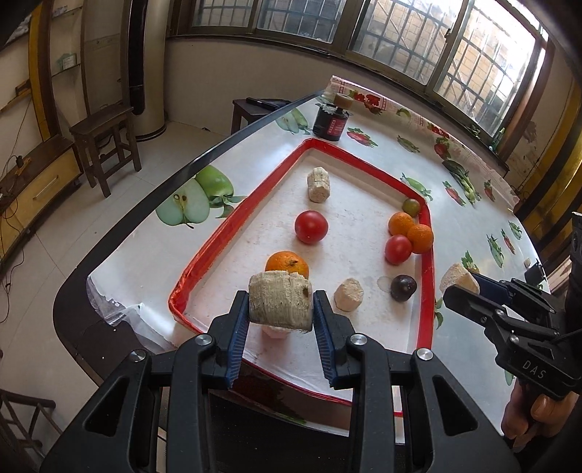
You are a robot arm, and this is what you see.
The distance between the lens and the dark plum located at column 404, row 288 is 19.5 centimetres.
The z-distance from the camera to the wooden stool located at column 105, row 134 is 133.3 centimetres.
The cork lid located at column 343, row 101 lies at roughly 34.0 centimetres from the camera.
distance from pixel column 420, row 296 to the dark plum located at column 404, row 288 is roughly 3.7 centimetres
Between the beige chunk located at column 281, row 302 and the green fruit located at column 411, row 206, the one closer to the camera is the beige chunk.
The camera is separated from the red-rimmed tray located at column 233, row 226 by 18.8 centimetres.
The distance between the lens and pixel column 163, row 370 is 6.1 centimetres.
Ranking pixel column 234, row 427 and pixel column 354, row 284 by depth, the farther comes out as pixel column 354, row 284.
